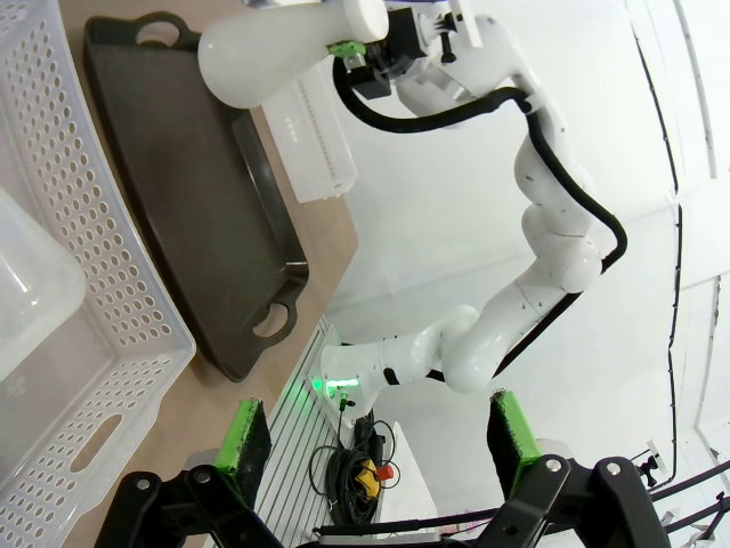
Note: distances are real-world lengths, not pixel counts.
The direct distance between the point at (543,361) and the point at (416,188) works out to forty-two inches.
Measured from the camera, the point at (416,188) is sixty-seven inches away.
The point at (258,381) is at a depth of eighteen inches.
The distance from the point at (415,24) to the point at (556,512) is seventeen inches.
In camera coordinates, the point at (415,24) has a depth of fifteen inches.
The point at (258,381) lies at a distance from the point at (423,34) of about seventeen inches.
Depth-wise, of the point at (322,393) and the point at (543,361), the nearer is the point at (322,393).
